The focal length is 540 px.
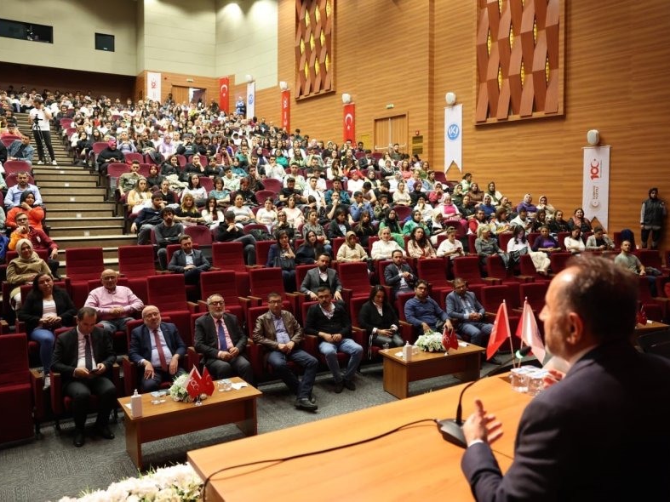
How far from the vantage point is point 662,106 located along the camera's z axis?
26.7ft

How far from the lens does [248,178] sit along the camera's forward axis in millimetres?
7948

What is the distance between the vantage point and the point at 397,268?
5745mm

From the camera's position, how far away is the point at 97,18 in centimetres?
1811

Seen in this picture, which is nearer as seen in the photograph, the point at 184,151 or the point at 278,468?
the point at 278,468

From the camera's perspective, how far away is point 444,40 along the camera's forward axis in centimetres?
1147

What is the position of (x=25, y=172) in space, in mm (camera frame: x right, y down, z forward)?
(-3769, -958, 6622)

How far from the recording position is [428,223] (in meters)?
7.70

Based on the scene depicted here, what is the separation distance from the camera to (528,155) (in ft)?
32.8

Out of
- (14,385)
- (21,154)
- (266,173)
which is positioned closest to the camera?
(14,385)

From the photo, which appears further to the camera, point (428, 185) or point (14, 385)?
point (428, 185)

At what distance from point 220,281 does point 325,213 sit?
2.76 m

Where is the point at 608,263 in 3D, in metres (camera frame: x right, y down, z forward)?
(0.45, 0.02, 0.90)

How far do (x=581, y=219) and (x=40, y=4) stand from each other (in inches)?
685

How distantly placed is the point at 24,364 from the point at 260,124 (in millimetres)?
12122

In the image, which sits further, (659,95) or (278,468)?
(659,95)

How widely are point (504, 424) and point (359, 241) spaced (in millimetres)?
5369

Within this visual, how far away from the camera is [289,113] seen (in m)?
16.3

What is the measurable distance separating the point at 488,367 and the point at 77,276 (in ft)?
12.8

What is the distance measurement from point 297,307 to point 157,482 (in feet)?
11.3

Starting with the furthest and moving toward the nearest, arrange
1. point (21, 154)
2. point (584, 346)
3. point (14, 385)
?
point (21, 154), point (14, 385), point (584, 346)

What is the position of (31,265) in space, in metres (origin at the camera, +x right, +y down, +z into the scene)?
(-2.51, 0.12, 4.51)

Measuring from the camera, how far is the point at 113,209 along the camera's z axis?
751 centimetres
